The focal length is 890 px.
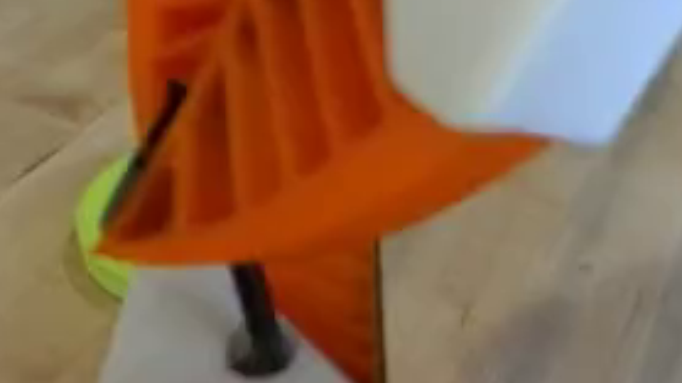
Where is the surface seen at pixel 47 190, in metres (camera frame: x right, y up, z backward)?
(-0.133, 0.001, -0.414)

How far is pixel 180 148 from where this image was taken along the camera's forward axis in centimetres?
13.5

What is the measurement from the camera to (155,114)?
0.505ft

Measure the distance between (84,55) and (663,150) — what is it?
12.58 inches

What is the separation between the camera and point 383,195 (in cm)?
11.7

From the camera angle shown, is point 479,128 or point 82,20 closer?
point 479,128

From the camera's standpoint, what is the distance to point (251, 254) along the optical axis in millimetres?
128

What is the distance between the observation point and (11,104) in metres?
0.459

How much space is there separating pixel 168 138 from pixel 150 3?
0.031m

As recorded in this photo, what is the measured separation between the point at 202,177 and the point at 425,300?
0.255m

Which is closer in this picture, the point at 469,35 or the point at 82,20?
the point at 469,35

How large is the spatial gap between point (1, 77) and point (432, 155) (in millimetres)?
417

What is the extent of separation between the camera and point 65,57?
49.4 centimetres

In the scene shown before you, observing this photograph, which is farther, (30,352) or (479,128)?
(30,352)

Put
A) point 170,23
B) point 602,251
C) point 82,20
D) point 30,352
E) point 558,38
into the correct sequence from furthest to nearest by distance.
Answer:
point 82,20 → point 602,251 → point 30,352 → point 170,23 → point 558,38

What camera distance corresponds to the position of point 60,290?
36.9 cm

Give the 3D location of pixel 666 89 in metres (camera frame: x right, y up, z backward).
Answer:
(0.190, 0.059, -0.511)

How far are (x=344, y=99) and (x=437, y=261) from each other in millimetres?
285

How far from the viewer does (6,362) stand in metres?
0.342

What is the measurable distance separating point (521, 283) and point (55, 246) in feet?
0.658

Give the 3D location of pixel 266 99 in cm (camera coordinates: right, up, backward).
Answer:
(-1.1, 1.3, -12.8)

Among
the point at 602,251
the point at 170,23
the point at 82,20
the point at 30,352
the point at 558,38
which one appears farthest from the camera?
the point at 82,20

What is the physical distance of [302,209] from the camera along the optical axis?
0.121 metres
